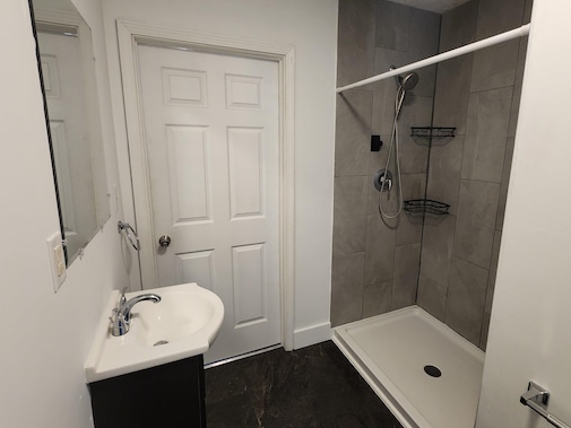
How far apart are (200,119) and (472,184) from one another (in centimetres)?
176

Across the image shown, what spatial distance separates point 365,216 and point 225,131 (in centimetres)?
112

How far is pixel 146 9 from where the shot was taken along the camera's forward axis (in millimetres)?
1463

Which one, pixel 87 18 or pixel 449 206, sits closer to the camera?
pixel 87 18

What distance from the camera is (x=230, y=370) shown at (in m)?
1.99

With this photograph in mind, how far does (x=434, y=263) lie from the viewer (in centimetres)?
225

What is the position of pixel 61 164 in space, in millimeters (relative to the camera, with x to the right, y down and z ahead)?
(-570, -130, 808)

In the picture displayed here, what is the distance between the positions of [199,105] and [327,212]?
1.03 metres

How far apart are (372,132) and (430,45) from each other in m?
0.78

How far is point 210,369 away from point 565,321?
1.90 meters

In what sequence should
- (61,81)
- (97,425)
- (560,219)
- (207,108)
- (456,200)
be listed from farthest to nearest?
(456,200) > (207,108) > (97,425) > (61,81) > (560,219)

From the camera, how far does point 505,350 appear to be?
2.82ft

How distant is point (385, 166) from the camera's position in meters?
2.08

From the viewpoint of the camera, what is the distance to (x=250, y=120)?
1.79 meters

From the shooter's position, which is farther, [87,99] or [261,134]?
[261,134]

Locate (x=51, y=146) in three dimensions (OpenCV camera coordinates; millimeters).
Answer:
(-551, -163, 747)

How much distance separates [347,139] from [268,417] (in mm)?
1693

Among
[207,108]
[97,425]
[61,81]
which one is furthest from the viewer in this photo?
[207,108]

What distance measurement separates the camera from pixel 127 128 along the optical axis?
5.06ft

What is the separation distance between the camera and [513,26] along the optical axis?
1580 millimetres

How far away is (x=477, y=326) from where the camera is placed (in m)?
1.96

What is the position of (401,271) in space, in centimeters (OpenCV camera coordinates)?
(94, 46, 235)

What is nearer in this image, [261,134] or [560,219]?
[560,219]
